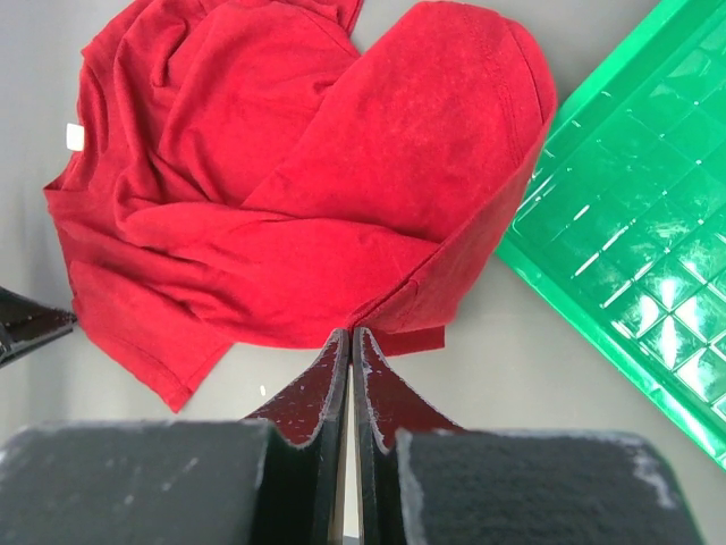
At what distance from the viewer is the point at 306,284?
382 mm

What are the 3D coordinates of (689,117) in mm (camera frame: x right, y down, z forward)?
(207, -101, 278)

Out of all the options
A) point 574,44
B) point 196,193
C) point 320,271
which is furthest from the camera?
point 196,193

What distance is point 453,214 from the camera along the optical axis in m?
0.33

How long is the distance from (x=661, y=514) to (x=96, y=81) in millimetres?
578

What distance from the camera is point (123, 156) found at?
472 millimetres

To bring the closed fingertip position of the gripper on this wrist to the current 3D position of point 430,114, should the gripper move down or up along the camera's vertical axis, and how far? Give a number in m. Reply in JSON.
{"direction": "up", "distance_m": 0.135}

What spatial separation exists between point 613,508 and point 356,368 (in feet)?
0.26

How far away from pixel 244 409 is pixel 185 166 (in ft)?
0.80

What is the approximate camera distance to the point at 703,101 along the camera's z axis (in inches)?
10.84

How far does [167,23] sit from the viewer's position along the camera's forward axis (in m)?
0.43

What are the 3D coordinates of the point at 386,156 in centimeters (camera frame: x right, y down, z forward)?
(1.8, -9.4, 34.7)

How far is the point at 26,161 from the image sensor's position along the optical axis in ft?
1.79

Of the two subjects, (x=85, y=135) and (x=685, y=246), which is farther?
(x=85, y=135)

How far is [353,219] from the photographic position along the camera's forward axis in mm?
369

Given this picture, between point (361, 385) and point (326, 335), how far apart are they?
0.28 m

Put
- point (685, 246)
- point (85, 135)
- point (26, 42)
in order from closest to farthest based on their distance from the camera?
point (685, 246) < point (85, 135) < point (26, 42)

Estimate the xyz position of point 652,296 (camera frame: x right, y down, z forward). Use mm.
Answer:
(187, 13, 284)

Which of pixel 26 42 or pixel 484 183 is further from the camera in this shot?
pixel 26 42

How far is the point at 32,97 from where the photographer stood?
54.5cm

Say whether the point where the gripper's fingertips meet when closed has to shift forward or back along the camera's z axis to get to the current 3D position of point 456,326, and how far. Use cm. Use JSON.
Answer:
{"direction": "forward", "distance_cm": 18.7}

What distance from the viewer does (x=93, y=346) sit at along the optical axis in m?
0.49

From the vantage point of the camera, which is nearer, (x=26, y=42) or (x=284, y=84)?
(x=284, y=84)

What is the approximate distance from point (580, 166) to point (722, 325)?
0.432ft

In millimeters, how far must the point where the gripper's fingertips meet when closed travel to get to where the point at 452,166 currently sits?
200

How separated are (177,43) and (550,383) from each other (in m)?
0.46

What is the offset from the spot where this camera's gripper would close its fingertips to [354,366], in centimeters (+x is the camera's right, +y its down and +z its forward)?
(0.2, 0.2, -3.8)
